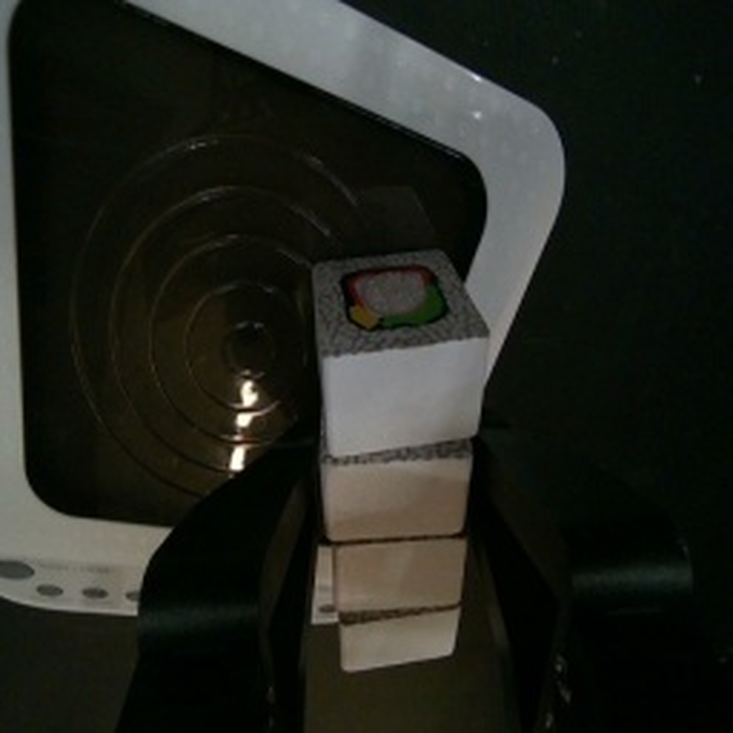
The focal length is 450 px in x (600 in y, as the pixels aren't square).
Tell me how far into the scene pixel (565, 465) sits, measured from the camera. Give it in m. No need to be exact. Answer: ~0.09m
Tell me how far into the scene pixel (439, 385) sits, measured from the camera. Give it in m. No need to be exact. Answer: ~0.10m
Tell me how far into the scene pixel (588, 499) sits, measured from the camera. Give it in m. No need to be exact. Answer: ~0.08m
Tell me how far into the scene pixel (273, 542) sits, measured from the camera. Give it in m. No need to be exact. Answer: ~0.08m
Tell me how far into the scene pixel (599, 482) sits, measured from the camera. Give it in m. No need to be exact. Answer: ~0.09m
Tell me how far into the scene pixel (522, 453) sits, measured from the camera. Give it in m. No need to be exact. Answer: ~0.10m
